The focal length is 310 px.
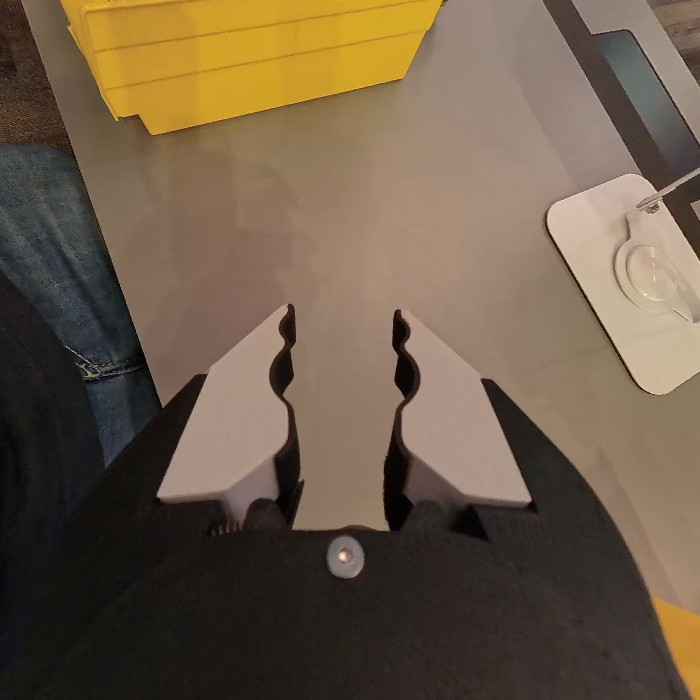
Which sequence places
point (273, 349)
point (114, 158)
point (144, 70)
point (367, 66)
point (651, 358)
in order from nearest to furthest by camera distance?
point (273, 349) → point (144, 70) → point (114, 158) → point (367, 66) → point (651, 358)

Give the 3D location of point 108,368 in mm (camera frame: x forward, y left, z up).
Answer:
(254, 198, -15)

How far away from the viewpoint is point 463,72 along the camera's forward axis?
354mm

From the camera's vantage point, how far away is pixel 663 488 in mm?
313

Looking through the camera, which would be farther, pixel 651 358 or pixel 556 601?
pixel 651 358

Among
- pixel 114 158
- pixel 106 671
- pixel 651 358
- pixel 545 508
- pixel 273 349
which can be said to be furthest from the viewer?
pixel 651 358

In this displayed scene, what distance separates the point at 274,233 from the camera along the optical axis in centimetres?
27.7

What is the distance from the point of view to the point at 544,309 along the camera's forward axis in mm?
321

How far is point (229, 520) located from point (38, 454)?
0.224 meters

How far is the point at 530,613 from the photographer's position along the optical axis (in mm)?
46

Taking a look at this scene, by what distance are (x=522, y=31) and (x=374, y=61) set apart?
0.804ft

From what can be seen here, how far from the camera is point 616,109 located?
394 mm

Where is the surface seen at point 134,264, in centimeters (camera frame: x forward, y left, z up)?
(24.8, 17.4, 7.0)

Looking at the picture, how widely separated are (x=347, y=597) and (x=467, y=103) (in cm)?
45.4

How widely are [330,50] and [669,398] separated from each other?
1.531 ft

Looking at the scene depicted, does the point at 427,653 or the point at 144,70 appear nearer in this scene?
the point at 427,653

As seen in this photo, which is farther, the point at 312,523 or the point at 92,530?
the point at 312,523

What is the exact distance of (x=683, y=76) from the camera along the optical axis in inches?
16.98

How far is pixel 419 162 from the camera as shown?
1.054 feet

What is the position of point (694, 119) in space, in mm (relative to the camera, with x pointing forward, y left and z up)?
(421, -460, 309)

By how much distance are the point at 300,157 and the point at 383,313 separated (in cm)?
17.1

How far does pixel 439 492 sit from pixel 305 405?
20.0cm

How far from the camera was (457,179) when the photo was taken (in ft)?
1.074
